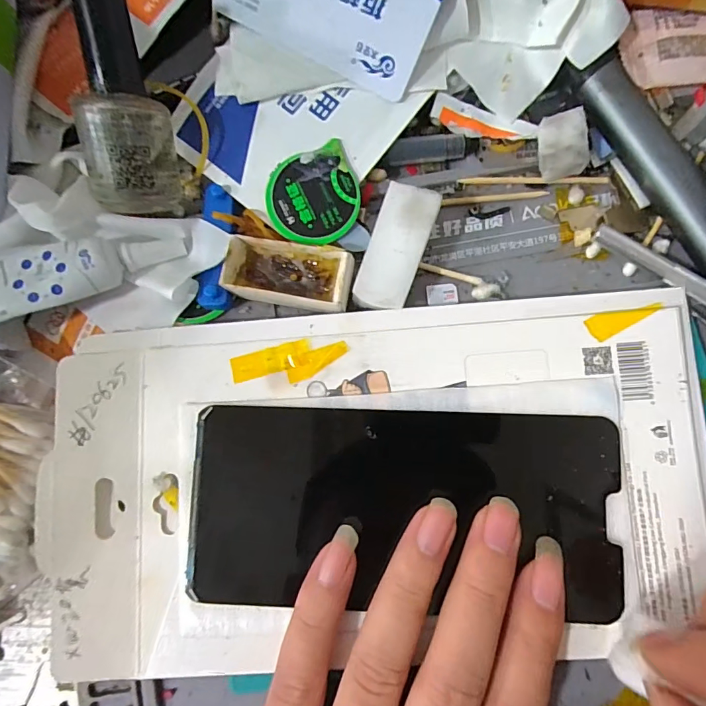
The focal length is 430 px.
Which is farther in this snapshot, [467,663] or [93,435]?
[93,435]

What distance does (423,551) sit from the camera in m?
0.14

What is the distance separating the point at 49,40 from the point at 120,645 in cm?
25.1

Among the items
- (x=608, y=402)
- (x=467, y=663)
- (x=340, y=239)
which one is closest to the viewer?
(x=467, y=663)

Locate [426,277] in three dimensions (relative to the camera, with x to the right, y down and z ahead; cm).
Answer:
(3.1, -3.1, 18.0)

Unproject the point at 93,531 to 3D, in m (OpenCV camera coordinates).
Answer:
(-0.094, 0.066, 0.161)

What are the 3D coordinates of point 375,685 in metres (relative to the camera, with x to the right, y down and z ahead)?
(0.007, 0.102, 0.128)

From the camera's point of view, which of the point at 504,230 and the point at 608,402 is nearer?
the point at 608,402

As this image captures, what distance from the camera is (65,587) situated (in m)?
0.15

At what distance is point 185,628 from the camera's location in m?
0.15

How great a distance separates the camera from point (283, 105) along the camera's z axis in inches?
7.24

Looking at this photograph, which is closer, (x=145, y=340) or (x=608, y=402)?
(x=608, y=402)

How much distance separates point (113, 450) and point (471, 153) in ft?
0.61

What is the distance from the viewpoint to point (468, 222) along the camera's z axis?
7.15 inches

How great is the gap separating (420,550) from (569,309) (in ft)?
0.34

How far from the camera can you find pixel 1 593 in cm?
15.5

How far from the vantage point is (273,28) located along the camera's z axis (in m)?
0.18

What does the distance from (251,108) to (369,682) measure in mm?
215

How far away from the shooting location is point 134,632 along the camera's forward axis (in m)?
0.16

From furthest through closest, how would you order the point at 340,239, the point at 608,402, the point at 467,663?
the point at 340,239
the point at 608,402
the point at 467,663

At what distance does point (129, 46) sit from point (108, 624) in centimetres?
21.0

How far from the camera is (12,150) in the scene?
183 mm

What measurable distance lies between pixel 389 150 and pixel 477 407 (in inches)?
4.35
